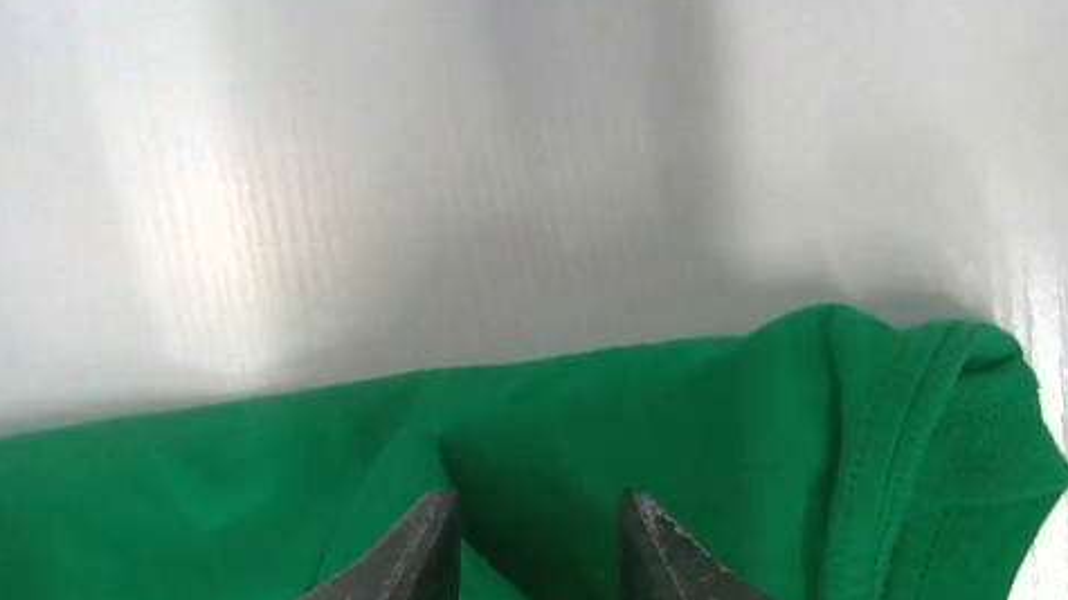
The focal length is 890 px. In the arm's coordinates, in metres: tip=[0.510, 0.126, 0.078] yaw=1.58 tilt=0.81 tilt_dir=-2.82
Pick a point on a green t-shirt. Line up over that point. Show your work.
Green t-shirt: pixel (871, 466)
Going straight down, the gripper lands at: (582, 460)
Gap right in the image ≈ 0.056 m
Gap up in the image ≈ 0.003 m
Image right, in the arm's axes = (cos(yaw), sin(yaw)) = (cos(1.58), sin(1.58)) = (-0.009, 1.000)
Image up, in the arm's axes = (-sin(yaw), cos(yaw)) = (-1.000, -0.009)
Move = gap right * image right + gap up * image up = 0.056 * (-0.009, 1.000) + 0.003 * (-1.000, -0.009) = (-0.004, 0.056) m
New position = tip + move = (0.510, 0.126) + (-0.004, 0.056) = (0.506, 0.182) m
Length of the move = sqrt((-0.004)^2 + 0.056^2) = 0.056 m
Lined up already (within 0.02 m)? 0.056 >= 0.02, so no
